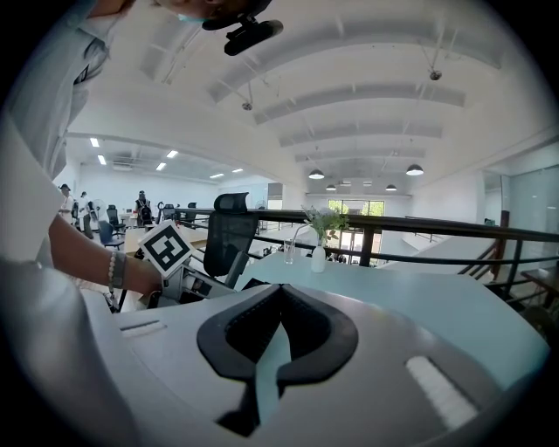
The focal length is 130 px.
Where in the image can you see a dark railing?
(438, 228)

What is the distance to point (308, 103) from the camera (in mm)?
2622

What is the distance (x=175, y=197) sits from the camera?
4.70m

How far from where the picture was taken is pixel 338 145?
432.5 centimetres

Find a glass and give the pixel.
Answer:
(288, 251)

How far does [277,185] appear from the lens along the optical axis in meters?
5.38

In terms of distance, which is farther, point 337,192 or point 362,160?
point 337,192

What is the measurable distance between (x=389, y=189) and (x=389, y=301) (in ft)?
21.82

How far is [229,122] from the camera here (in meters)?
3.05

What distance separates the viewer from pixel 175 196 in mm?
4722

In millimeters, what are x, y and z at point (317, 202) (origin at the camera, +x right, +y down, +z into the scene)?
(1958, -940, 7000)

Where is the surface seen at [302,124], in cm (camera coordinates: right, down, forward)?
(66.6, -304.1, 360.9)

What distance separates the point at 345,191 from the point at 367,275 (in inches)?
252.79

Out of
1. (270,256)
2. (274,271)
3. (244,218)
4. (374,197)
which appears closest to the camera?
(274,271)

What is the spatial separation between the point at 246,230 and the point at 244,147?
3.75m

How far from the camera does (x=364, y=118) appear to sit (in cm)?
286.1

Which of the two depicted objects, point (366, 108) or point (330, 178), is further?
point (330, 178)

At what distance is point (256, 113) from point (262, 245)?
418.1 centimetres

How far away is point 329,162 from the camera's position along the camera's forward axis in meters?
5.54
